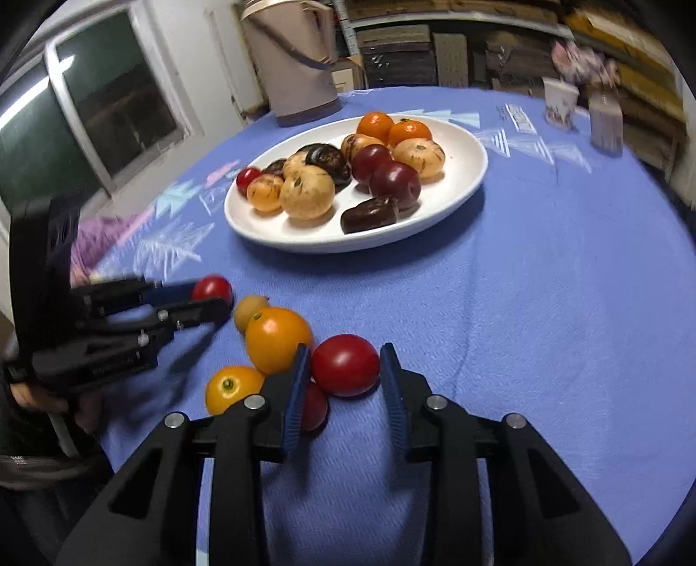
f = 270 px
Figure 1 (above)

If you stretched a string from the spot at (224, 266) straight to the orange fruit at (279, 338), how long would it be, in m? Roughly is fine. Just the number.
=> 0.13
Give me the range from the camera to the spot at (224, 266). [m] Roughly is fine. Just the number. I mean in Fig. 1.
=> 0.23
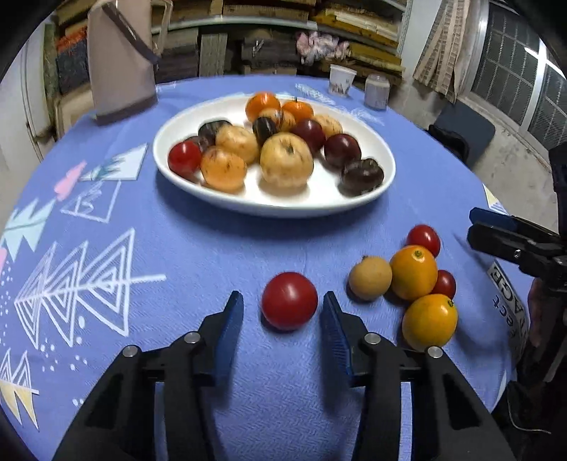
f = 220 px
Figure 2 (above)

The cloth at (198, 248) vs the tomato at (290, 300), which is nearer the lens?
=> tomato
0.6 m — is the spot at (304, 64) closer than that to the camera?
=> No
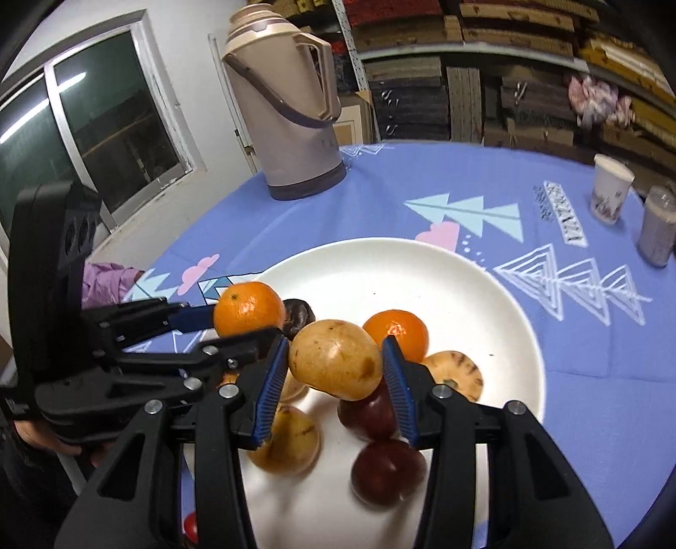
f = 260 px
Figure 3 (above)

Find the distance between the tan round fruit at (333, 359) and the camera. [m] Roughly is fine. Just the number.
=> 0.10
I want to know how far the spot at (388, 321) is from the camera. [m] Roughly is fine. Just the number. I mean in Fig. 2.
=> 0.13
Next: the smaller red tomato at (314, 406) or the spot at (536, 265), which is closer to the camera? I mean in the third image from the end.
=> smaller red tomato at (314, 406)
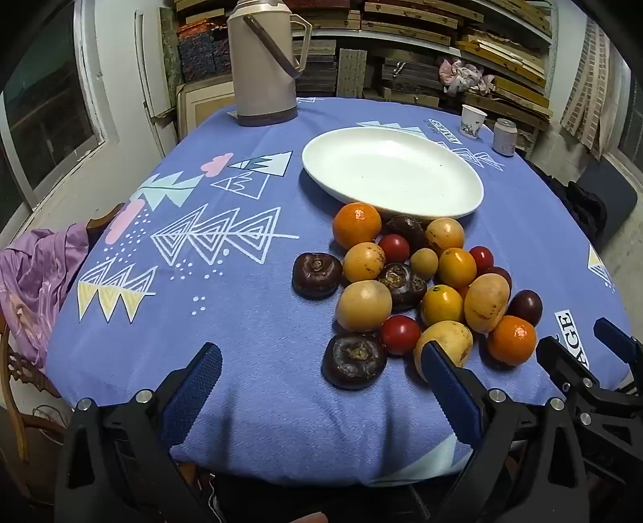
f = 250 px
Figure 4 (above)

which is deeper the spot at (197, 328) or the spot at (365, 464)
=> spot at (197, 328)
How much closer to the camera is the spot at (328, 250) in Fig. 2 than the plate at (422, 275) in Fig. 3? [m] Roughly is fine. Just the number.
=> 0.05
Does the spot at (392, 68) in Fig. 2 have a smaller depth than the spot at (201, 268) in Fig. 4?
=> No
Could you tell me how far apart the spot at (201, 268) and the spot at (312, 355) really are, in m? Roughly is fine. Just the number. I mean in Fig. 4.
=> 0.14
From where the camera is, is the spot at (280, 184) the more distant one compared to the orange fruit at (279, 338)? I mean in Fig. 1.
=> Yes
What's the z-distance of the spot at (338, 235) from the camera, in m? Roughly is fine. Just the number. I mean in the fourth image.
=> 0.23
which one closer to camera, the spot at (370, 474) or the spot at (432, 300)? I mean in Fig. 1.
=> spot at (370, 474)
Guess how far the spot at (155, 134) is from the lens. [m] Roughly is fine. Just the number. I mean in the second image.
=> 0.26
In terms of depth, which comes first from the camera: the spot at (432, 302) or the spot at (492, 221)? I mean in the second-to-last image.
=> spot at (432, 302)
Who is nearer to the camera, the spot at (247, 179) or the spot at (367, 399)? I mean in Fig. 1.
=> spot at (367, 399)
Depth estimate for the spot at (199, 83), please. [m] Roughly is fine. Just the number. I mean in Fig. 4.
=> 1.05
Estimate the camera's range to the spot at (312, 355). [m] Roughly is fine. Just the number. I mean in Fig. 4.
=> 0.18
